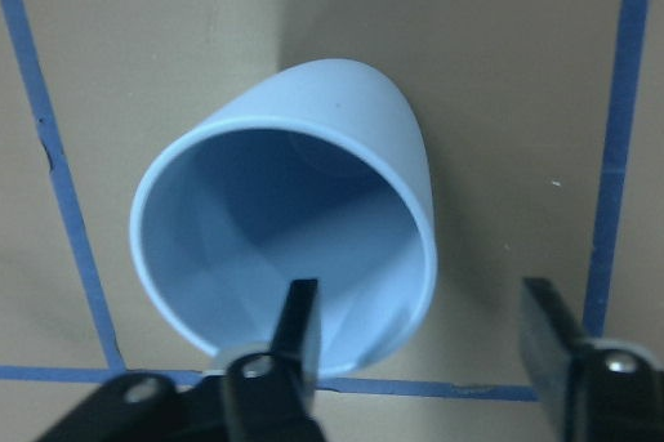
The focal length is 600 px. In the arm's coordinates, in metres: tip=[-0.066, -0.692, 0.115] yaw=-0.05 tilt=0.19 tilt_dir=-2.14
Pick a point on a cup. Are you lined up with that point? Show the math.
Cup: at (303, 181)
Spot straight below the gripper: (421, 309)
Offset right in the picture: about -0.053 m
Offset up in the picture: about -0.003 m
Picture right, in the arm's axes = (cos(yaw), sin(yaw)) = (cos(-0.05), sin(-0.05)) = (0.999, -0.050)
Picture up, in the arm's axes = (-sin(yaw), cos(yaw)) = (0.050, 0.999)
Move = offset right * picture right + offset up * picture up = -0.053 * (0.999, -0.050) + (-0.003) * (0.050, 0.999) = (-0.053, 0.000) m
Target = tip + move = (-0.066, -0.692) + (-0.053, 0.000) = (-0.119, -0.692) m
Length of the move = sqrt((-0.053)^2 + 0.000^2) = 0.053 m
Lined up (within 0.02 m)? 0.053 >= 0.02, so no
